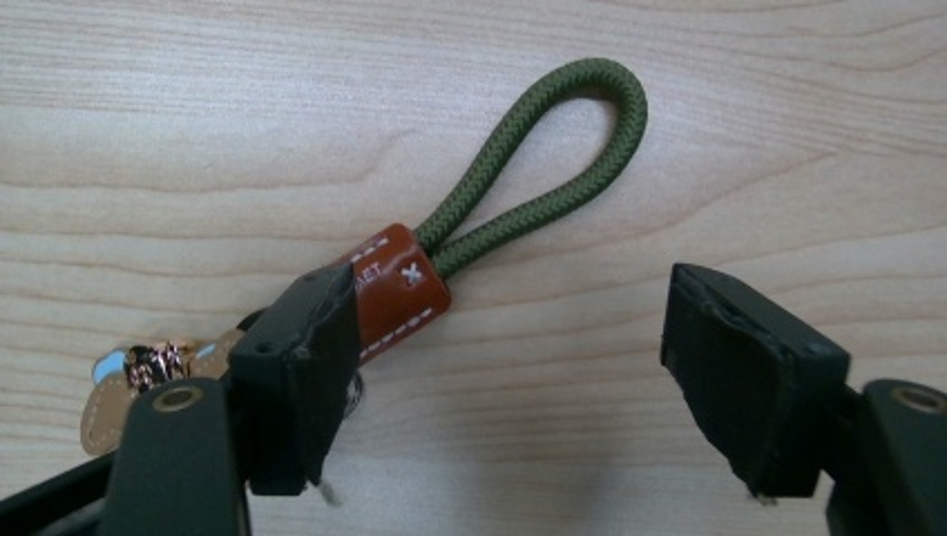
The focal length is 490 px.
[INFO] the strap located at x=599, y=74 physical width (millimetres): 26
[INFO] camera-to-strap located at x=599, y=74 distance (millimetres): 115
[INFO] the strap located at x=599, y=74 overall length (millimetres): 66
